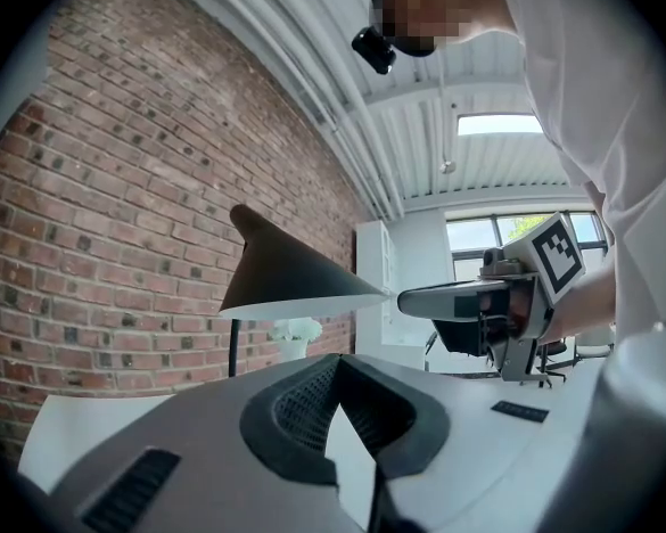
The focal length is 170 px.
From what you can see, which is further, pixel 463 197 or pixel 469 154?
pixel 463 197

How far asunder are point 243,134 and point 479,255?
3472 mm

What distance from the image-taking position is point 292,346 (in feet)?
1.305

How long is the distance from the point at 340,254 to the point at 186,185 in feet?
4.000

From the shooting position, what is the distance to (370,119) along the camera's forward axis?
1148 mm

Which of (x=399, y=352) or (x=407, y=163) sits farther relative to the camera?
(x=407, y=163)

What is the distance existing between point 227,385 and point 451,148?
2728 millimetres

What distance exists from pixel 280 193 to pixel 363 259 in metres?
1.015

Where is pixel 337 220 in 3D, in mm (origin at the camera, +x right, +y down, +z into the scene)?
(40, -415, 1513)

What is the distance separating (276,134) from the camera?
86.2 cm

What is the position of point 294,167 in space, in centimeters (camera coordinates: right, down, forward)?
(-24.9, -63.4, 100.9)

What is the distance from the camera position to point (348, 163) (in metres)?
1.745

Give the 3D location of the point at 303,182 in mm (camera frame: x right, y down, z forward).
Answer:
(-200, -565, 1088)

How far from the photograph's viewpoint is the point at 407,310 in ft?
0.532

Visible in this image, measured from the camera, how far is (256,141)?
28.97 inches

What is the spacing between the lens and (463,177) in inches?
84.15

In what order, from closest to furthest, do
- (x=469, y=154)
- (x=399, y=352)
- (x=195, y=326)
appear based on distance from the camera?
(x=195, y=326) → (x=399, y=352) → (x=469, y=154)

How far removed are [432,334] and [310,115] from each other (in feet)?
9.791

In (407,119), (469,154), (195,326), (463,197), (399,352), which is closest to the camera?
(195,326)

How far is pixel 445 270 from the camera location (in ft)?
7.736

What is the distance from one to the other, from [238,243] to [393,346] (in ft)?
4.423

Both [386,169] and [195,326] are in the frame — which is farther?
[386,169]

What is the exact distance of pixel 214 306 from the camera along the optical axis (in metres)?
0.544
